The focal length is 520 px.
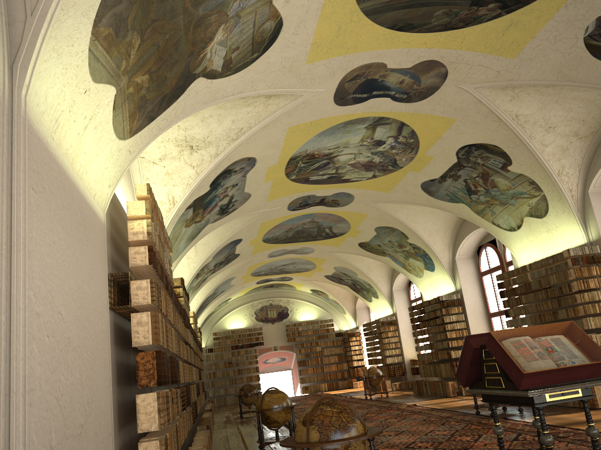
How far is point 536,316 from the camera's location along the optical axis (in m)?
14.5

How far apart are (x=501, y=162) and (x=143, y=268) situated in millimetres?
10236

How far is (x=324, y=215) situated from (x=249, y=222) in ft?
11.3

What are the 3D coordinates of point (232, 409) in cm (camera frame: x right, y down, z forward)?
(-384, 982, 2925)

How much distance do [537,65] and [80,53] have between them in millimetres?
8914

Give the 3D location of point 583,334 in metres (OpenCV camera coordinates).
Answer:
(3.73, 1.31, 6.86)

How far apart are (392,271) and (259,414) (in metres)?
17.0

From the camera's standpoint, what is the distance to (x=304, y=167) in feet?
49.6

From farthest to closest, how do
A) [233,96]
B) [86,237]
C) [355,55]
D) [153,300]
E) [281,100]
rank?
[281,100] > [355,55] > [233,96] > [153,300] > [86,237]

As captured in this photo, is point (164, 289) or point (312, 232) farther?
point (312, 232)

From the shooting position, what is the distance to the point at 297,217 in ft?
66.7

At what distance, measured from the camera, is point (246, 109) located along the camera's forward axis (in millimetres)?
10569

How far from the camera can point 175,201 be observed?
38.0 feet

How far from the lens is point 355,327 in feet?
119

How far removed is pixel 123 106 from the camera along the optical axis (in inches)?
251

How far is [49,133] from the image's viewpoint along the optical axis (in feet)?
15.6

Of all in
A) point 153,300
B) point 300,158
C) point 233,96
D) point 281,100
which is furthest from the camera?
point 300,158

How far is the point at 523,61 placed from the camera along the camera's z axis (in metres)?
10.4

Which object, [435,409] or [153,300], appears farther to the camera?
[435,409]

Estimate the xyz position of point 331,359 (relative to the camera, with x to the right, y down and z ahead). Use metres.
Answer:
(2.18, 8.62, 36.08)

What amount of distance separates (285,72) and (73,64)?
5.22 m

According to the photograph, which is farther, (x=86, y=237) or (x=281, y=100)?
(x=281, y=100)

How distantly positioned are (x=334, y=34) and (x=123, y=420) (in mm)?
7104
